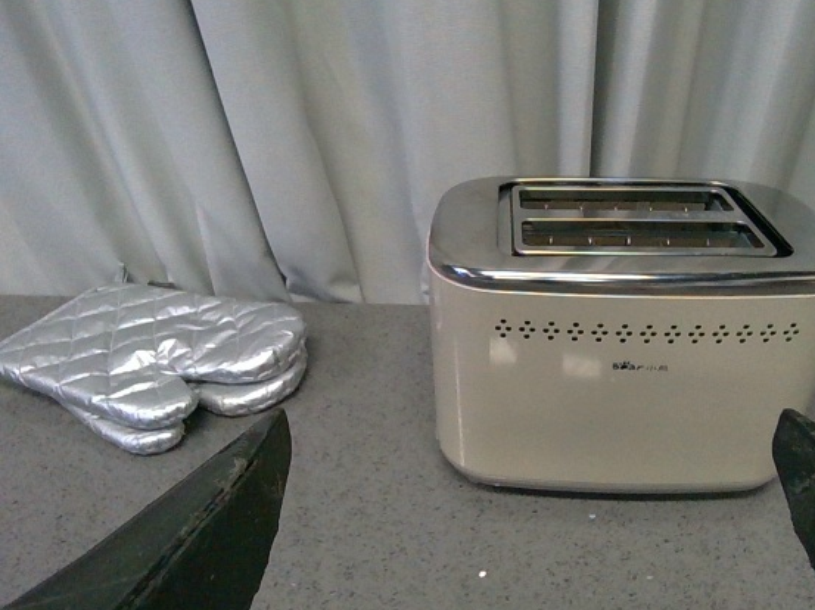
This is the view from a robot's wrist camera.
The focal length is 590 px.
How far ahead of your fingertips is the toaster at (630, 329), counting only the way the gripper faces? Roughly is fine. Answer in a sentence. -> The approach depth from the fingertips to the toaster at (630, 329) is about 8 in.
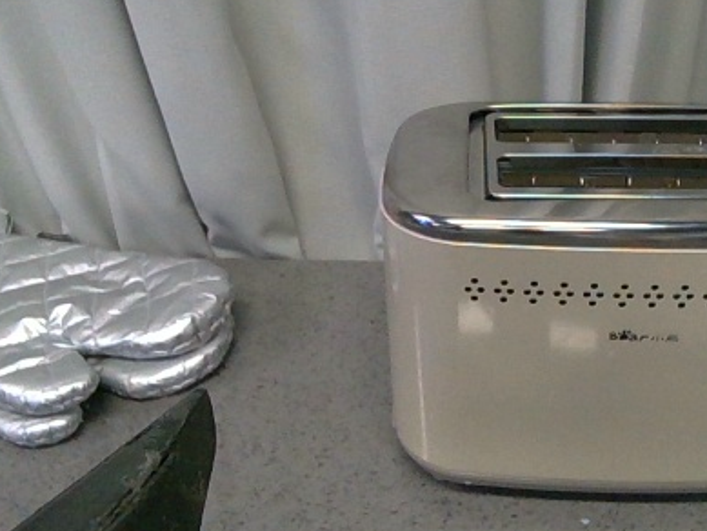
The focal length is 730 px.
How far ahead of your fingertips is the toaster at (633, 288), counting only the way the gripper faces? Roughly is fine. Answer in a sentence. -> The approach depth from the fingertips to the toaster at (633, 288) is about 8 in.
